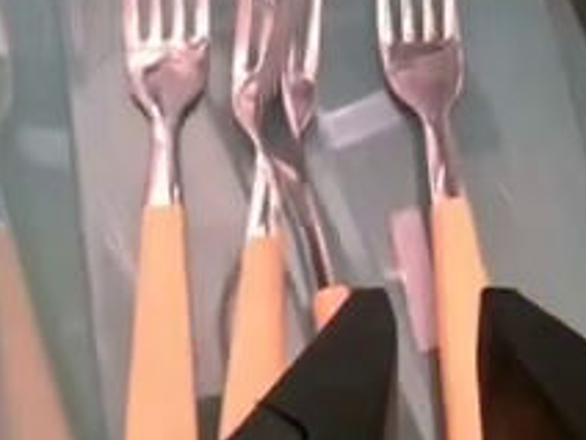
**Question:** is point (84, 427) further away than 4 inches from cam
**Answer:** Yes.

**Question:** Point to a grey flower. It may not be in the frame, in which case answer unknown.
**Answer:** unknown

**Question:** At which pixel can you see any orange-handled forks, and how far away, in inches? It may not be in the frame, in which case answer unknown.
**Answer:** (283, 170), 10.0 inches

